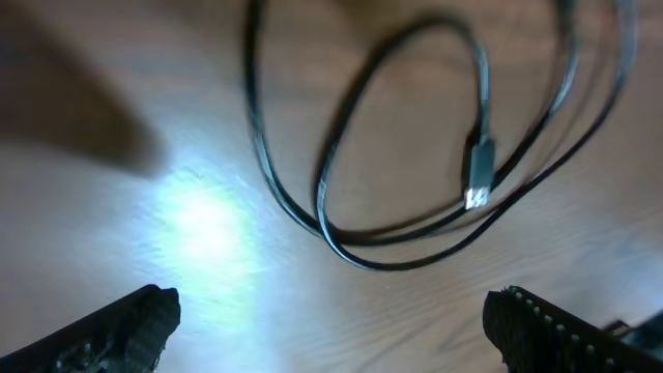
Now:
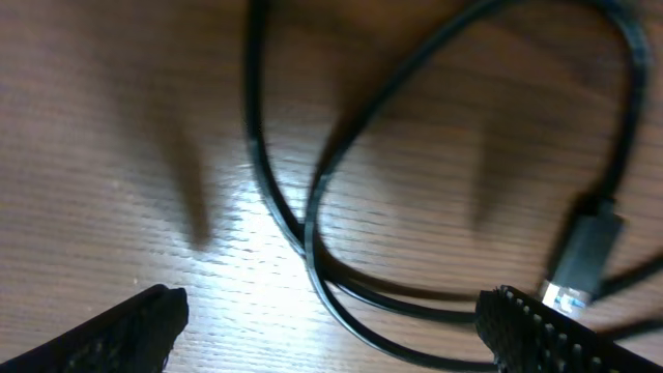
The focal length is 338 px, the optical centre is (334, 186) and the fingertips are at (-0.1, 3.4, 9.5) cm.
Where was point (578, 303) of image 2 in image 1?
[484, 193]
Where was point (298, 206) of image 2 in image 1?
[307, 205]
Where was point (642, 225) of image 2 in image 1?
[505, 137]
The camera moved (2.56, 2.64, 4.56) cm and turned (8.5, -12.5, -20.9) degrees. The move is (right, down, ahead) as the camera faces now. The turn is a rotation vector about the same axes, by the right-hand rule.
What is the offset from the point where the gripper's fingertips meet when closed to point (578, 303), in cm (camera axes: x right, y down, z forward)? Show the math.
Same point in image 1: (484, 193)
Lens distortion: small
Without the rotation = (484, 193) rotated by (-8.5, 12.5, 20.9) degrees = (563, 324)
Parallax in y = 324 - 303 = 21 px
Pixels from centre = 324 - 186 = 138 px
Depth = (focal length * move down - pixels from centre * move ahead) / parallax = (338 * 2.64 - 138 * 4.56) / 21 = (892.32 - 629.28) / 21 = 263.04 / 21 = 12.5 cm
Right of the camera ≈ 9.2 cm
Down from the camera ≈ 4.4 cm
From the fingertips = (right, down, depth) - fingertips = (9.2, 4.4, 12.5) - (-0.1, 3.4, 9.5) = (9.3, 1.0, 3.0) cm
Would closing now pinch that exact spot? no
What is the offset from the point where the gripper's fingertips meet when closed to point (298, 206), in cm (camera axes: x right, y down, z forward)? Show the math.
Same point in image 1: (307, 205)
Lens distortion: small
Without the rotation = (307, 205) rotated by (-8.5, 12.5, 20.9) degrees = (365, 258)
Parallax in x = 365 - 298 = 67 px
Pixels from centre = 365 - 334 = 31 px
Depth = (focal length * move right - pixels from centre * move ahead) / parallax = (338 * 2.56 - 31 * 4.56) / 67 = (865.28 - 141.36) / 67 = 723.92 / 67 = 10.8 cm
Right of the camera = (x - centre x) * depth / focal length = (298 - 334) * 10.8 / 338 = -1.2 cm
Down from the camera = (y - centre y) * depth / focal length = (206 - 186) * 10.8 / 338 = 0.6 cm
From the fingertips = (right, down, depth) - fingertips = (-1.2, 0.6, 10.8) - (-0.1, 3.4, 9.5) = (-1.1, -2.8, 1.3) cm
Would closing now pinch that exact spot? no
